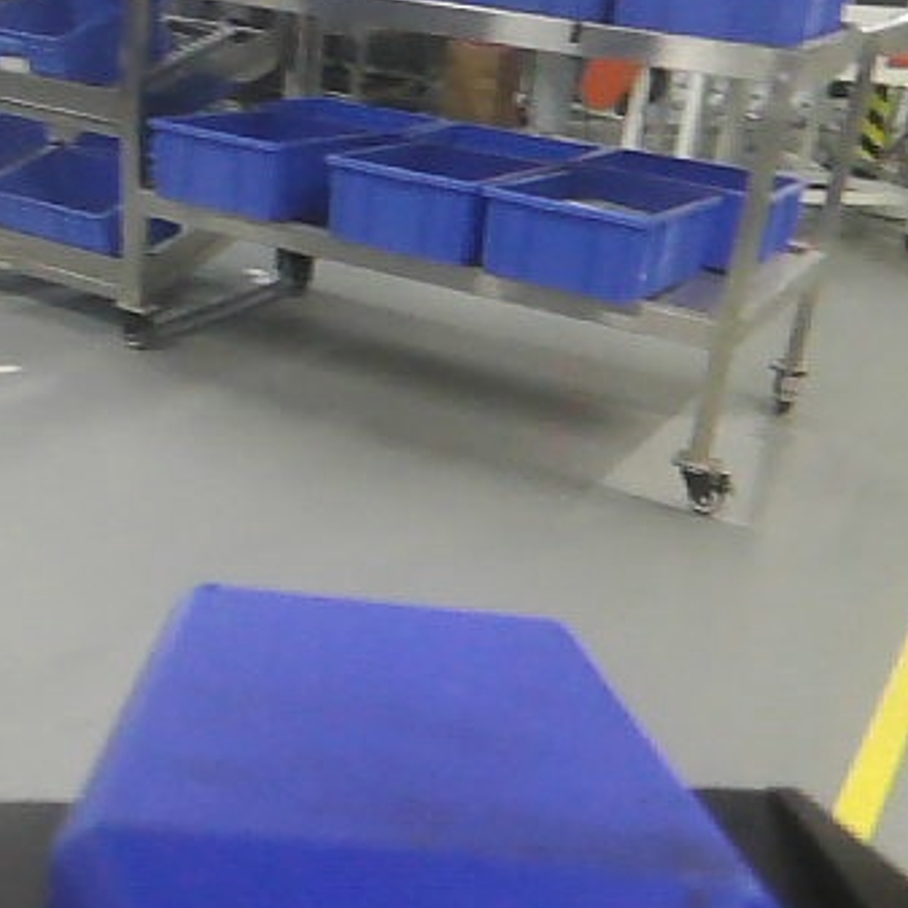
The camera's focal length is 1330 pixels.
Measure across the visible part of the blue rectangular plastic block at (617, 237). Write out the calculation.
True span: about 45.2 cm
Opposite edges: (490, 216), (705, 252)
Span in the image = sqrt((705 - 490)^2 + (252 - 216)^2) = 218 px
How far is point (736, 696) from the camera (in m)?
2.011
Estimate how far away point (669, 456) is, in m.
2.804
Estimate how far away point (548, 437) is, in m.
2.862
